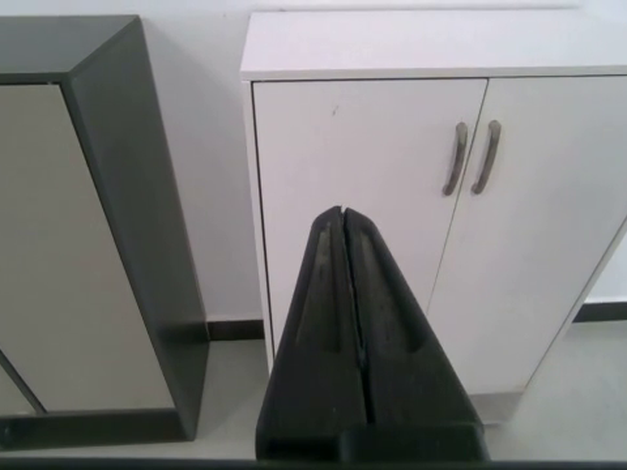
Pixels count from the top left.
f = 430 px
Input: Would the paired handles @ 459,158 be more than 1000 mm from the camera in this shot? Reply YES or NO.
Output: NO
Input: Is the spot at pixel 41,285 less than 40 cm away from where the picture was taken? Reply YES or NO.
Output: NO
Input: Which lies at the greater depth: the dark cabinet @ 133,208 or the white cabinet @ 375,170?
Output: the dark cabinet
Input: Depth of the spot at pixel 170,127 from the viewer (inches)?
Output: 29.8 in
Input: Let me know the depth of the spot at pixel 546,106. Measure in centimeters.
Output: 48.2 cm
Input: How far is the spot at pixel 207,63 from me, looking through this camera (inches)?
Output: 27.4 in
